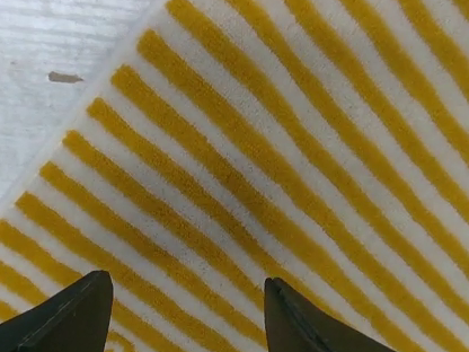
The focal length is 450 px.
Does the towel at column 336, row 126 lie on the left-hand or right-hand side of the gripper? Right.
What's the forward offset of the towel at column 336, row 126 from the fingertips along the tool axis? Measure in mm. About 70 mm.
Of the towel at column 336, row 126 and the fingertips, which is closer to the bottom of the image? The fingertips.
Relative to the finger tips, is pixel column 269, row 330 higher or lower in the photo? Lower.
